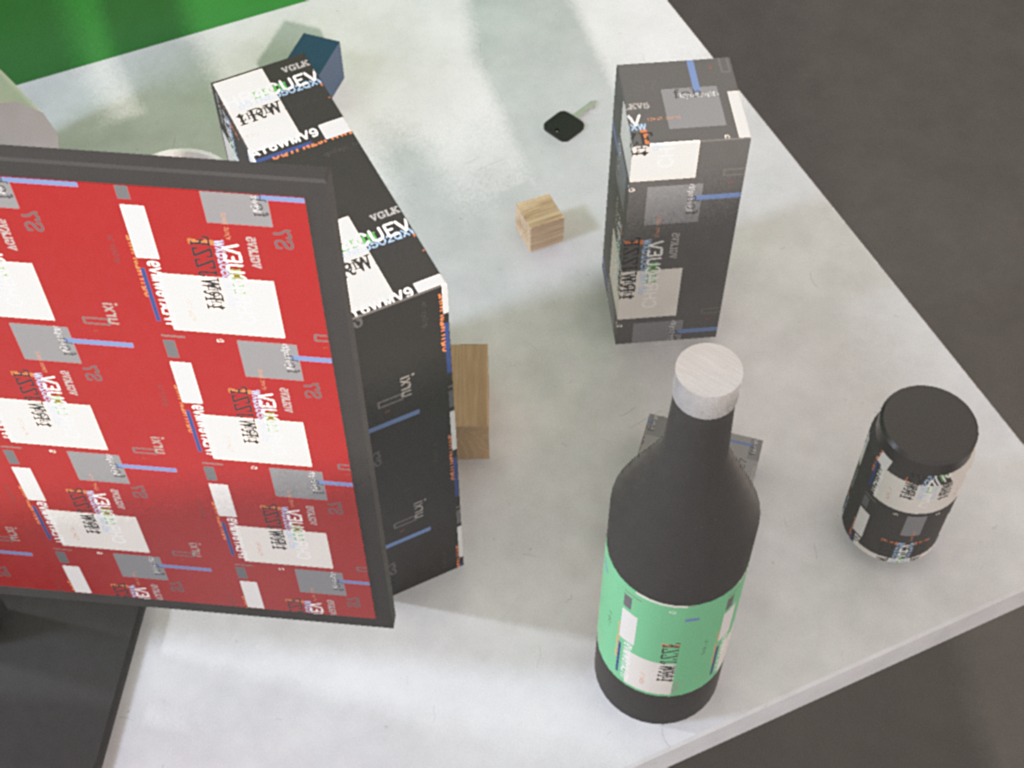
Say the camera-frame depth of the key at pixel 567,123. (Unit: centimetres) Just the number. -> 116.2
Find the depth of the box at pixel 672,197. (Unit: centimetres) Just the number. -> 91.6
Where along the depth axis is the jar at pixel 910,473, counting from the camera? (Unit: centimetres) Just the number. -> 85.1
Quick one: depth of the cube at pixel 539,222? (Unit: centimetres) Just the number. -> 106.7
